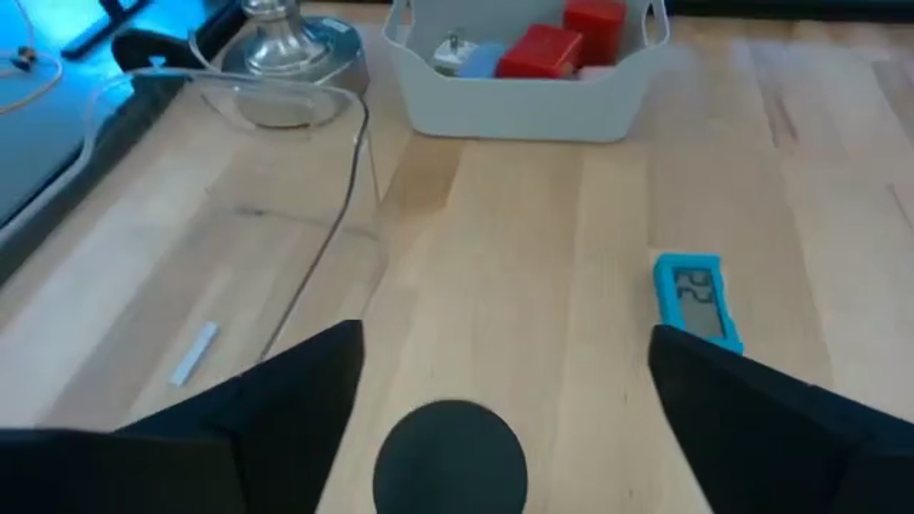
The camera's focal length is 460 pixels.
What depth would a depth sensor at the camera report for the blue-framed rectangle?
Maybe 27.5 centimeters.
Which way must you shift to be aligned with the blue-framed rectangle: left or right?
right
